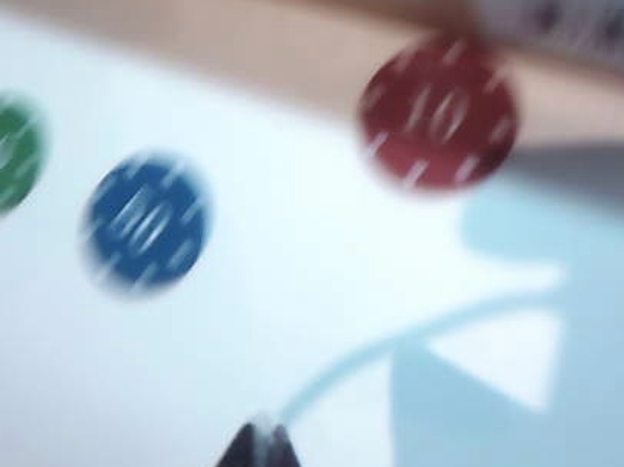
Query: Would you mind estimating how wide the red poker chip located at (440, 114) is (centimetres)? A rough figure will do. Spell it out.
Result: Four centimetres.
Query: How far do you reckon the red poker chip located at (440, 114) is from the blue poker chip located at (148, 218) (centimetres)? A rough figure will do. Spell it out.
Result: Eight centimetres.
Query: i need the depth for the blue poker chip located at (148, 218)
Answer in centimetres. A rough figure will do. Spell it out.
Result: Nineteen centimetres.
